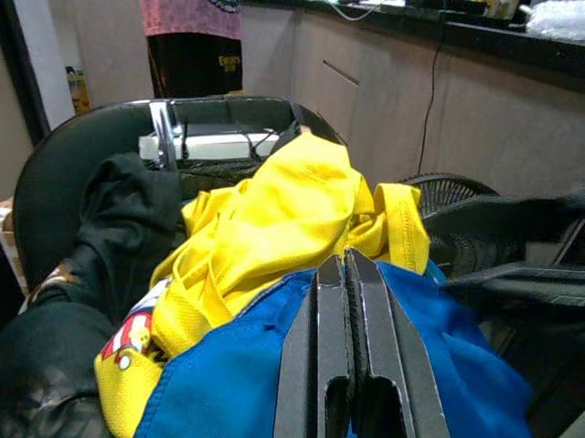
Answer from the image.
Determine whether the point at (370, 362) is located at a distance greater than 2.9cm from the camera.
yes

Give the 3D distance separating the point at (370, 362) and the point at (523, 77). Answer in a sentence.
That's roughly 73.7cm.

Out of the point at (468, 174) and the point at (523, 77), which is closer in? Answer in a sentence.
The closer one is the point at (523, 77).

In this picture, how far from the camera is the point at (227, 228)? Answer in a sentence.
It's 27.0cm away.

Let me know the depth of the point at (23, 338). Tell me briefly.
About 20.6cm from the camera.

